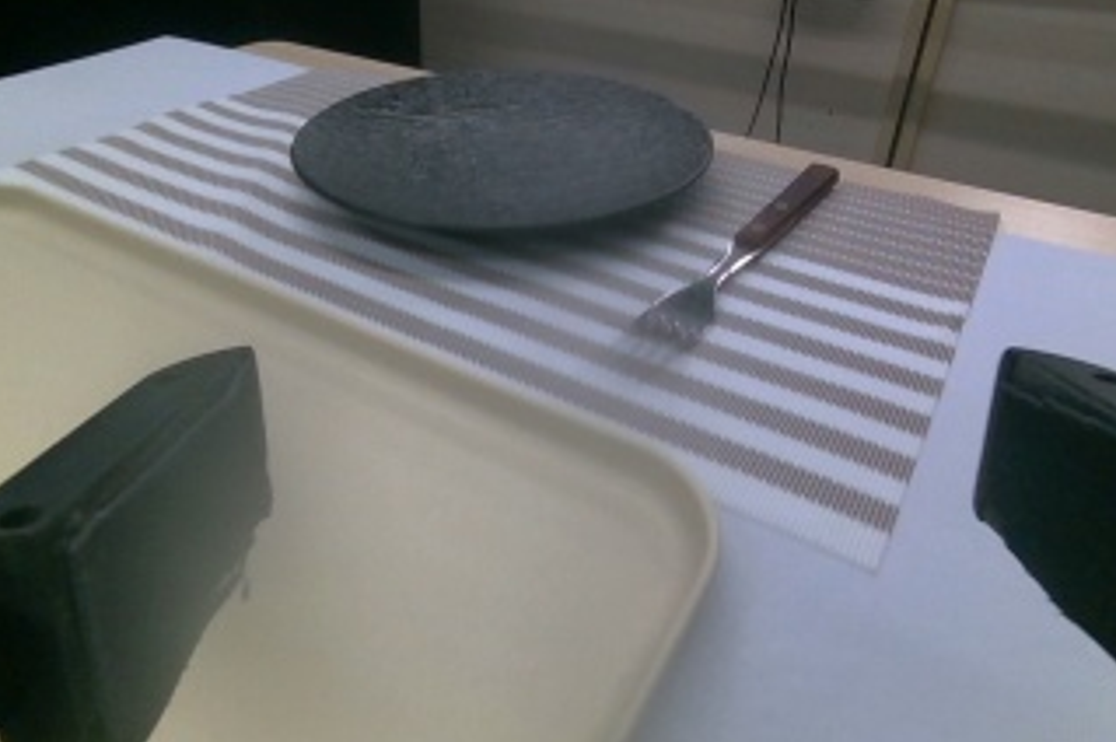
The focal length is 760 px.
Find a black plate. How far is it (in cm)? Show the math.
Location: (467, 152)
Edge pixels: (292, 150), (711, 150)
Span in the image = 711 − 292 = 419 px
True span ≈ 20.1 cm
Distance = focal length × true span / span in the image = 760 × 20.1 / 419 = 36.5 cm
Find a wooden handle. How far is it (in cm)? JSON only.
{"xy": [778, 218], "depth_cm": 33.5}
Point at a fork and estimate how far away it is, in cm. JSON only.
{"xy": [673, 320], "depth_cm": 28.4}
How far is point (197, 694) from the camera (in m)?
0.163
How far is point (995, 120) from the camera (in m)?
1.298
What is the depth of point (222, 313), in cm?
28.0
